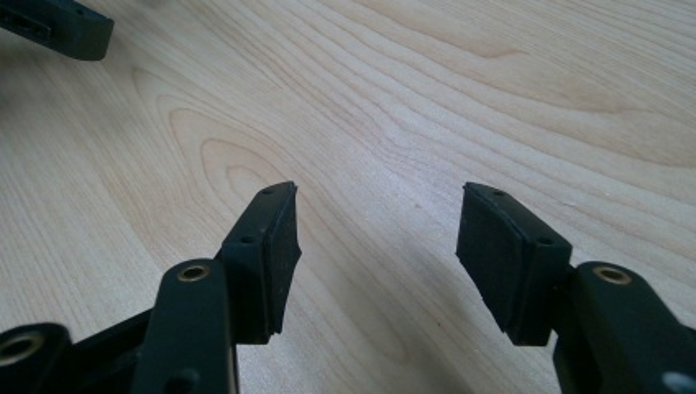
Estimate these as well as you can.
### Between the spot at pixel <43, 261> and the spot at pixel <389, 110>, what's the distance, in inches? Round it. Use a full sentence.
The spot at pixel <43, 261> and the spot at pixel <389, 110> sit about 6 inches from each other.

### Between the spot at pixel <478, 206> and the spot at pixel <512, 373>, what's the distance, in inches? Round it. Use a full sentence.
The spot at pixel <478, 206> and the spot at pixel <512, 373> sit about 2 inches from each other.

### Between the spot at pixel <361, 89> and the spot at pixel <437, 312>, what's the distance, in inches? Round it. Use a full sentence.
The spot at pixel <361, 89> and the spot at pixel <437, 312> sit about 4 inches from each other.

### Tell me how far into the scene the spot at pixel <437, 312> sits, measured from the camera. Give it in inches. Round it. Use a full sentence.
From where the picture was taken, the spot at pixel <437, 312> is about 4 inches away.

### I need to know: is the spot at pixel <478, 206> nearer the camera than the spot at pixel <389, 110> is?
Yes

